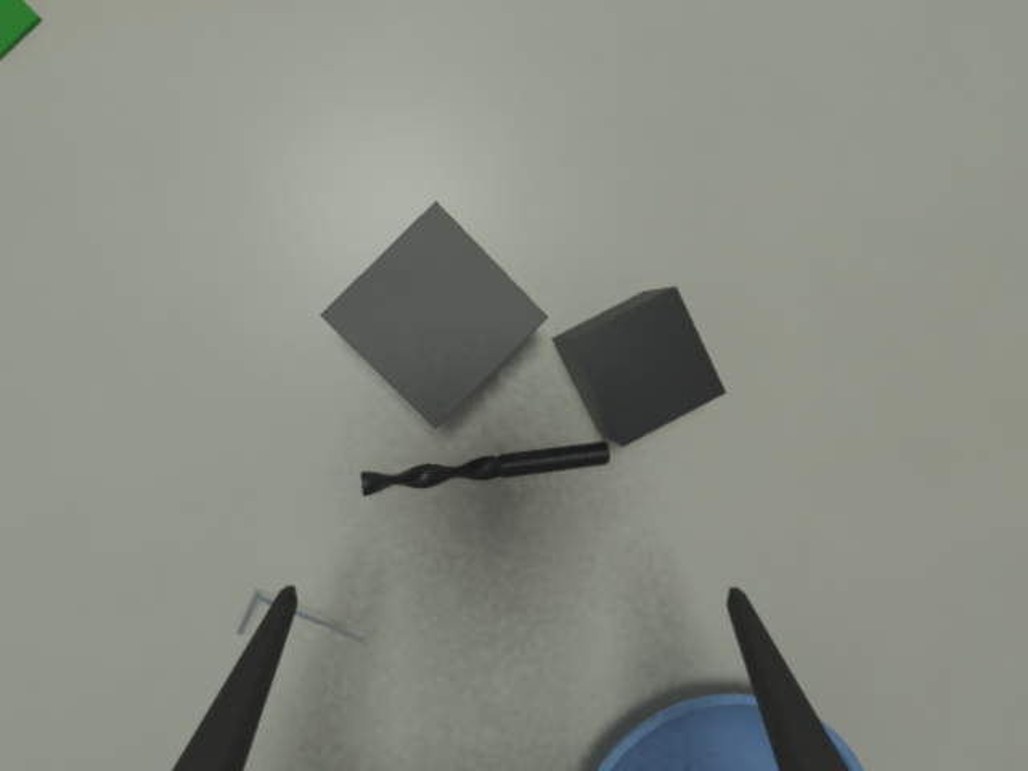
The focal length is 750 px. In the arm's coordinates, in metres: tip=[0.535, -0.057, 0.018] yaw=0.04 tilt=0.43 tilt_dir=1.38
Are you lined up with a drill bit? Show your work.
Drill bit: at (493, 466)
Spot straight below the gripper: (479, 478)
Error right in the image ≈ 0.005 m
Error up in the image ≈ 0.006 m
Image right, in the arm's axes = (cos(yaw), sin(yaw)) = (cos(0.04), sin(0.04)) = (0.999, 0.040)
Image up, in the arm's axes = (-sin(yaw), cos(yaw)) = (-0.040, 0.999)
Move = error right * image right + error up * image up = 0.005 * (0.999, 0.040) + 0.006 * (-0.040, 0.999) = (0.005, 0.006) m
New position = tip + move = (0.535, -0.057) + (0.005, 0.006) = (0.540, -0.051) m
Length of the move = sqrt(0.005^2 + 0.006^2) = 0.008 m
Lined up (within 0.02 m)? 0.008 < 0.02, so yes
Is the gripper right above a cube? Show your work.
Cube: at (640, 365)
Spot straight below the gripper: (479, 478)
Error right in the image ≈ 0.046 m
Error up in the image ≈ 0.040 m
Image right, in the arm's axes = (cos(yaw), sin(yaw)) = (cos(0.04), sin(0.04)) = (0.999, 0.040)
Image up, in the arm's axes = (-sin(yaw), cos(yaw)) = (-0.040, 0.999)
Move = error right * image right + error up * image up = 0.046 * (0.999, 0.040) + 0.040 * (-0.040, 0.999) = (0.044, 0.042) m
New position = tip + move = (0.535, -0.057) + (0.044, 0.042) = (0.579, -0.015) m
Length of the move = sqrt(0.044^2 + 0.042^2) = 0.061 m
Lined up (within 0.02 m)? 0.061 >= 0.02, so no
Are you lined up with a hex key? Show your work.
Hex key: at (302, 614)
Spot straight below the gripper: (479, 478)
Error right in the image ≈ -0.058 m
Error up in the image ≈ -0.044 m
Image right, in the arm's axes = (cos(yaw), sin(yaw)) = (cos(0.04), sin(0.04)) = (0.999, 0.040)
Image up, in the arm's axes = (-sin(yaw), cos(yaw)) = (-0.040, 0.999)
Move = error right * image right + error up * image up = -0.058 * (0.999, 0.040) + (-0.044) * (-0.040, 0.999) = (-0.056, -0.046) m
New position = tip + move = (0.535, -0.057) + (-0.056, -0.046) = (0.479, -0.103) m
Length of the move = sqrt((-0.056)^2 + (-0.046)^2) = 0.072 m
Lined up (within 0.02 m)? 0.072 >= 0.02, so no
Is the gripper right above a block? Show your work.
Block: at (434, 315)
Spot straight below the gripper: (479, 478)
Error right in the image ≈ -0.014 m
Error up in the image ≈ 0.055 m
Image right, in the arm's axes = (cos(yaw), sin(yaw)) = (cos(0.04), sin(0.04)) = (0.999, 0.040)
Image up, in the arm's axes = (-sin(yaw), cos(yaw)) = (-0.040, 0.999)
Move = error right * image right + error up * image up = -0.014 * (0.999, 0.040) + 0.055 * (-0.040, 0.999) = (-0.016, 0.054) m
New position = tip + move = (0.535, -0.057) + (-0.016, 0.054) = (0.519, -0.003) m
Length of the move = sqrt((-0.016)^2 + 0.054^2) = 0.056 m
Lined up (within 0.02 m)? 0.056 >= 0.02, so no
